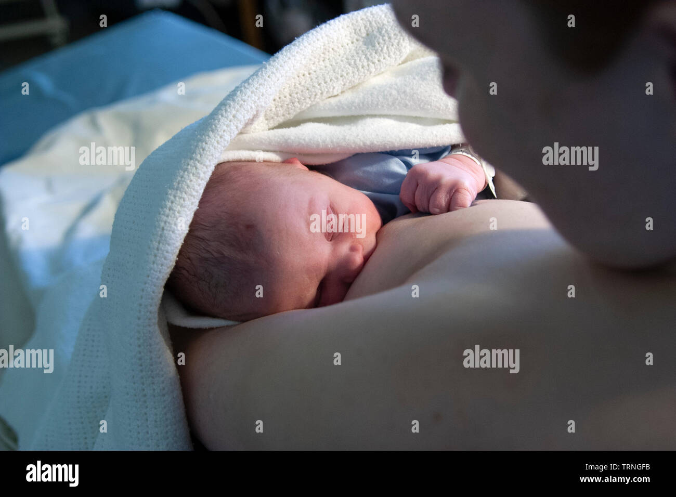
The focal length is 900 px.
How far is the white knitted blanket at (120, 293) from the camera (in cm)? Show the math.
Opposite edges: (34, 310), (436, 310)
True size ≈ 21.0 cm
Size in pixels = 436 - 34 = 402 px
Distance = focal length × true size / size in pixels = 900 × 21.0 / 402 = 47.0 cm
